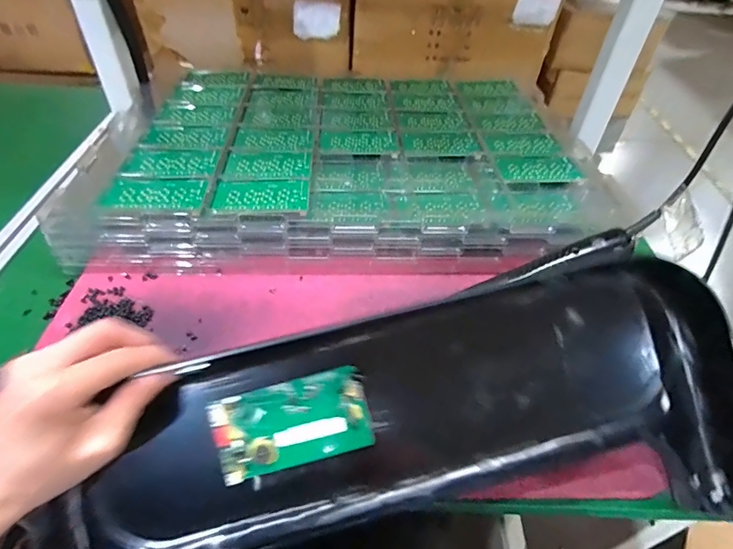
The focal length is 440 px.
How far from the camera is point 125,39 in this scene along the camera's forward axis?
65.6 centimetres

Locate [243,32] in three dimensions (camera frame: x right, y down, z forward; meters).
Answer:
(-0.307, -0.608, 1.113)

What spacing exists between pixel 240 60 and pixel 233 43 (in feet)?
0.146

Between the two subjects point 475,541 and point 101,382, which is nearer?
point 101,382

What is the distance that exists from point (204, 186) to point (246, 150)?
94 mm

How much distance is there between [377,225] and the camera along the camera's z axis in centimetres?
49.7

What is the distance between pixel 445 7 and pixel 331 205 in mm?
828

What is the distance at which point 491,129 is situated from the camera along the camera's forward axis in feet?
2.197

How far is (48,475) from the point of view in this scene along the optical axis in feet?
0.821

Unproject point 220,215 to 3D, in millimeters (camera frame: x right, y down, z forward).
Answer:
(-162, -65, 491)

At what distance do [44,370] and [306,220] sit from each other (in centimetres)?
29.5

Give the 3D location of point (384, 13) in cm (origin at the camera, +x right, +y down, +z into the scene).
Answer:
(4.4, -64.0, 108.8)

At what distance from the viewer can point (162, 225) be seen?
18.92 inches

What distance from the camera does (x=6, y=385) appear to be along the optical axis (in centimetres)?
24.8

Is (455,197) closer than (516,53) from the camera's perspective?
Yes

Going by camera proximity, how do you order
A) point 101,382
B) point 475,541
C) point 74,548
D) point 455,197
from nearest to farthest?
point 101,382 → point 74,548 → point 455,197 → point 475,541

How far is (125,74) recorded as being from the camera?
0.676 meters

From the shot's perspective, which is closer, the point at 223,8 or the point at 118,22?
the point at 118,22

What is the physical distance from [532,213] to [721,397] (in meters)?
0.269

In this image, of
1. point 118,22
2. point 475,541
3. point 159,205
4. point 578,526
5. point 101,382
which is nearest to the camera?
point 101,382

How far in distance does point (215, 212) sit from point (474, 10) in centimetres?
94.6

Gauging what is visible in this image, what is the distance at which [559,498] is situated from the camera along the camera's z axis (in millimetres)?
367

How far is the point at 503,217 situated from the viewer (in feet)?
1.738
